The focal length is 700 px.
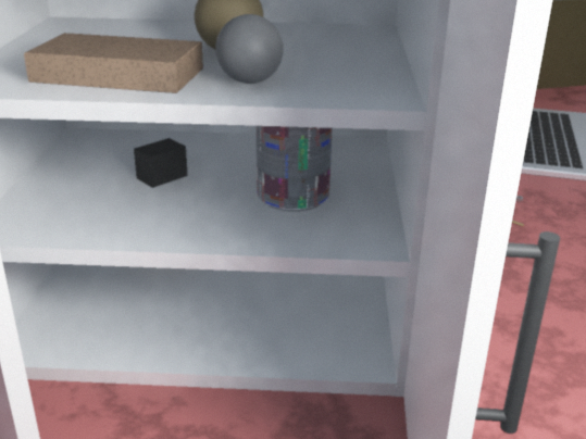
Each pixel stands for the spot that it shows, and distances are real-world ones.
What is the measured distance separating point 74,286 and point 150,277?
8.7cm

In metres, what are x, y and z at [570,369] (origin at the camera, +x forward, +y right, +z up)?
(0.714, 0.283, -0.154)

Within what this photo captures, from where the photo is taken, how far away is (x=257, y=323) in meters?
0.749

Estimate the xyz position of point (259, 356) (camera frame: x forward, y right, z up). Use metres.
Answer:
(0.701, -0.034, -0.138)

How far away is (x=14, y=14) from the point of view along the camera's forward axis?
71.1 cm

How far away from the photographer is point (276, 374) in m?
0.679

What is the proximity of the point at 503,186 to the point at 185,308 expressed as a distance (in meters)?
0.500

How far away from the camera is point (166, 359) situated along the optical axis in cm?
69.6

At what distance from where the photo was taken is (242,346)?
71.5cm

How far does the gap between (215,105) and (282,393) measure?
29.5 cm

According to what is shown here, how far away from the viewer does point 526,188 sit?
108.5 cm

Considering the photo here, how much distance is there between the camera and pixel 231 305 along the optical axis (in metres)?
0.776

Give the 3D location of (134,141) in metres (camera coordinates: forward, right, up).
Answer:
(0.832, -0.190, 0.093)

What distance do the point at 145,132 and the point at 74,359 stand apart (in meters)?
0.300

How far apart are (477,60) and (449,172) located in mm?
97

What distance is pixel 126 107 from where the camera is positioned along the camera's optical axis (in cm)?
54.8

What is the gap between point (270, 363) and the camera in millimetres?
692
